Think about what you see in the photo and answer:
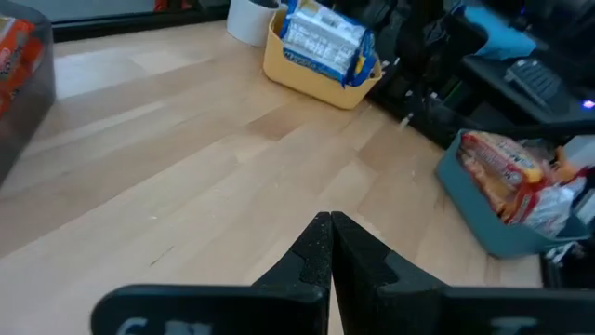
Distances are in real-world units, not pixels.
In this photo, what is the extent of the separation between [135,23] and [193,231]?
368mm

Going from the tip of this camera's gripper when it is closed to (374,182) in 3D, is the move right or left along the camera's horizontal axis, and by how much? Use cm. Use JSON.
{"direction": "right", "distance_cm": 10.0}

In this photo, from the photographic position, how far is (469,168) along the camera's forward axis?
1.531ft

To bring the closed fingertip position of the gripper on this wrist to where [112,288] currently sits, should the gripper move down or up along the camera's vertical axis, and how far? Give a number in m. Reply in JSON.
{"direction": "down", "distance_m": 0.072}

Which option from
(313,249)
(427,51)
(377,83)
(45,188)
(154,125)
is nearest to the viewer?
(313,249)

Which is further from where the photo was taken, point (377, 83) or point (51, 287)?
point (377, 83)

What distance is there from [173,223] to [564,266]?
0.605m

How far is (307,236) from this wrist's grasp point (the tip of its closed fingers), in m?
0.028

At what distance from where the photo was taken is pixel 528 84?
0.868m

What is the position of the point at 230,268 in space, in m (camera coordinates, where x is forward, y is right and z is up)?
(0.278, -0.065, -0.090)

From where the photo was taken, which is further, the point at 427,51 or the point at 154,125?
the point at 427,51

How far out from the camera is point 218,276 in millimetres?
269

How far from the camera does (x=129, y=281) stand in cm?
24.0

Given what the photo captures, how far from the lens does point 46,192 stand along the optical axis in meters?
0.261

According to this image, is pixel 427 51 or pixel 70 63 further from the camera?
pixel 427 51

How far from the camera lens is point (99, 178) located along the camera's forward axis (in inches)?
11.33

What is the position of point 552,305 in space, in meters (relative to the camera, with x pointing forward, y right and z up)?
(0.035, 0.030, -0.016)

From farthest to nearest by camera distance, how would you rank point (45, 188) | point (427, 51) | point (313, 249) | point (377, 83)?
point (377, 83) > point (427, 51) > point (45, 188) > point (313, 249)

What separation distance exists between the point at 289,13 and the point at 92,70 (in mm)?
301

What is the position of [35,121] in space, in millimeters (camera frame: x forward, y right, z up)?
(291, -259, 49)

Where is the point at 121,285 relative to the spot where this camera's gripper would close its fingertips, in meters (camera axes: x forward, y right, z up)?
(0.126, -0.152, -0.071)

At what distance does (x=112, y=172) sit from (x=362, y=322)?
1.004 ft

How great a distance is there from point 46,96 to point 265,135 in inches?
9.58

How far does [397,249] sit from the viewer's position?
0.374 meters

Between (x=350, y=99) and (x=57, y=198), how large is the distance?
42.9 centimetres

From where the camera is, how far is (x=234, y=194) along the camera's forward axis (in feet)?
1.104

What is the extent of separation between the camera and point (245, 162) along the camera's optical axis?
375 mm
